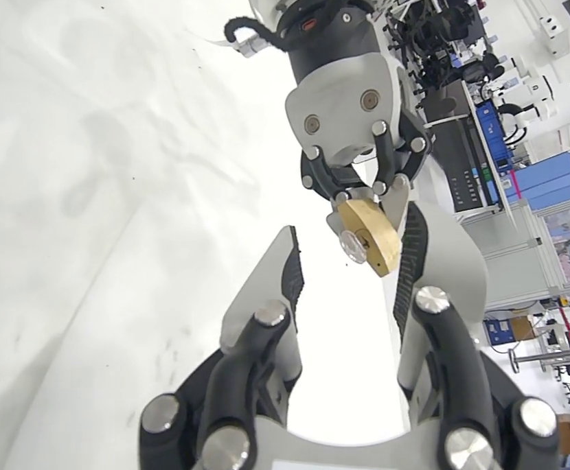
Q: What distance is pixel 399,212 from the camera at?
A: Pixel 399,212 has a depth from the camera of 7.3 in.
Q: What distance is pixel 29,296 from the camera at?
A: Pixel 29,296 has a depth from the camera of 8.5 in.
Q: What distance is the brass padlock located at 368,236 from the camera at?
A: The brass padlock located at 368,236 has a depth from the camera of 6.8 in.
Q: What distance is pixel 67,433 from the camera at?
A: Pixel 67,433 has a depth from the camera of 8.0 in.
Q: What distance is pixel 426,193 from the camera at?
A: Pixel 426,193 has a depth from the camera of 123.8 in.
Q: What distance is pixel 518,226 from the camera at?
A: Pixel 518,226 has a depth from the camera of 103.0 in.
